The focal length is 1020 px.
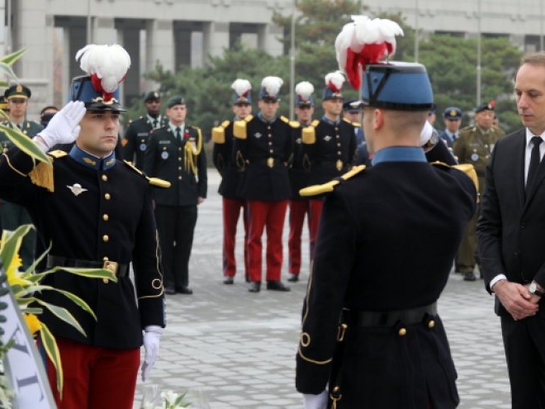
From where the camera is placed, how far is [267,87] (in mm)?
12203

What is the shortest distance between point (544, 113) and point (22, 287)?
297 cm

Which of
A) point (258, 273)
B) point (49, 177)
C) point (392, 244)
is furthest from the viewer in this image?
point (258, 273)

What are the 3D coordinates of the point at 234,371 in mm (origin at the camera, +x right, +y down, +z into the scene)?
(-279, 1213, 7420)

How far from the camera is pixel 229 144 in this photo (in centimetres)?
1260

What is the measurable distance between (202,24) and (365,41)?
54.9m

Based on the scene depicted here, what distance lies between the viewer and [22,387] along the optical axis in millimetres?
2095

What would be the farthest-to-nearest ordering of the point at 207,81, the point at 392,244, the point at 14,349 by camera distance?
the point at 207,81, the point at 392,244, the point at 14,349

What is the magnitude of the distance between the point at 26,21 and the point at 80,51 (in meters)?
43.8

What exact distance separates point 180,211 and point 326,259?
28.4ft

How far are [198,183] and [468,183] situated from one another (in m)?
8.65

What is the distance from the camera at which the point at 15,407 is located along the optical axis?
6.81 ft

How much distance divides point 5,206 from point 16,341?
8.88 m

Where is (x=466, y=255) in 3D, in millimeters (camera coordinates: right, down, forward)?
(2469, 650, 12975)

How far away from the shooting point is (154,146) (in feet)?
38.8

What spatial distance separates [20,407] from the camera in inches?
81.9

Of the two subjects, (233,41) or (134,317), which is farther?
(233,41)

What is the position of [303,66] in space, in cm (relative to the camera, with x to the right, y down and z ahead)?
(136, -607, 4495)

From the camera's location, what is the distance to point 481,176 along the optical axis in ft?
43.9

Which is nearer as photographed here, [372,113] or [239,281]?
[372,113]

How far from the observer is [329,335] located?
128 inches

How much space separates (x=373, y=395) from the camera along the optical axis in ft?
10.9

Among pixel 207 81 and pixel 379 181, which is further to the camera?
pixel 207 81
